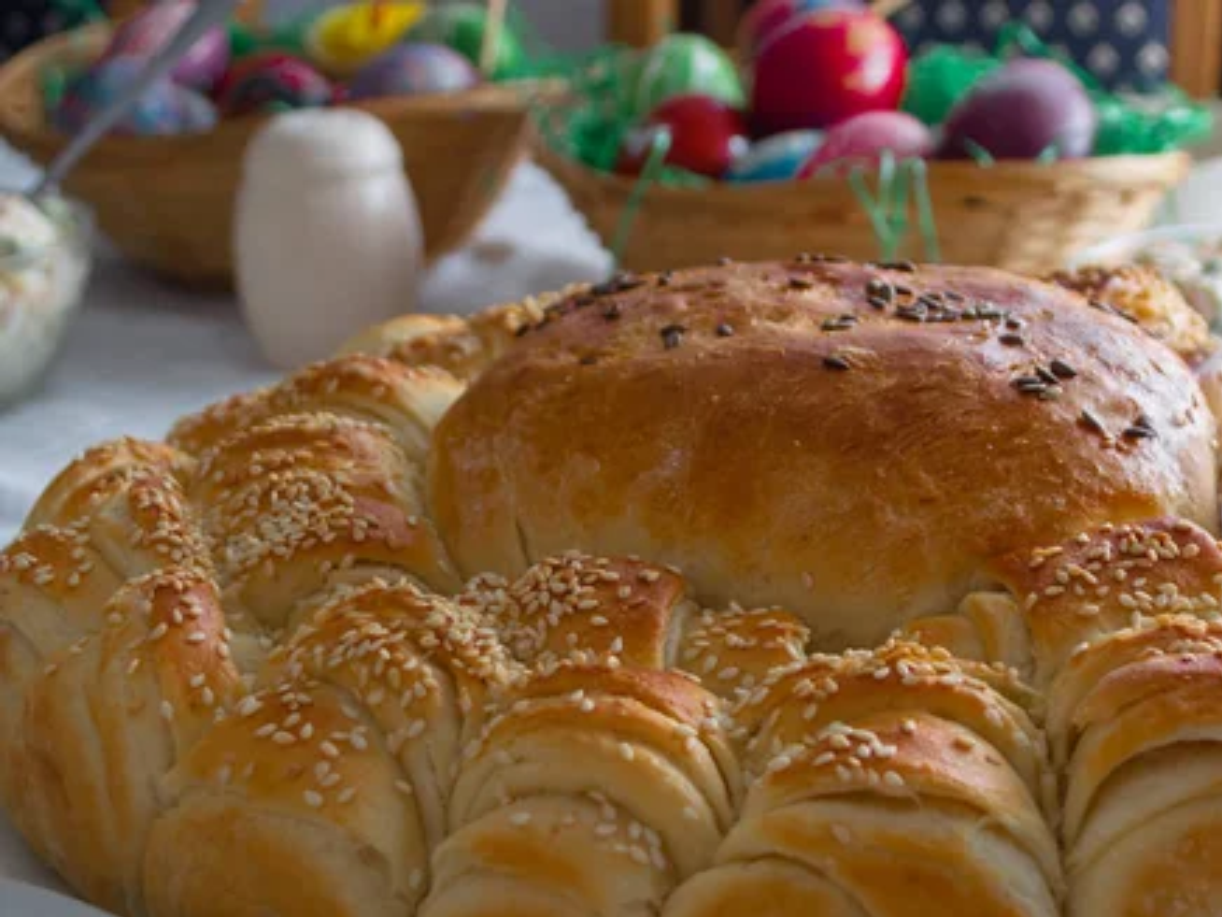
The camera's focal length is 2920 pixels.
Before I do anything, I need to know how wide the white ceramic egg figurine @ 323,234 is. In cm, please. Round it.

7 centimetres

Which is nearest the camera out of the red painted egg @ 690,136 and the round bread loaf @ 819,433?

the round bread loaf

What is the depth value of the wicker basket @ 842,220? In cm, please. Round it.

97 centimetres

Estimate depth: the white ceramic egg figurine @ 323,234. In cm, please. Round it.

102 centimetres

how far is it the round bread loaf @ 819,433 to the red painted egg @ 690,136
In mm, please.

325 millimetres

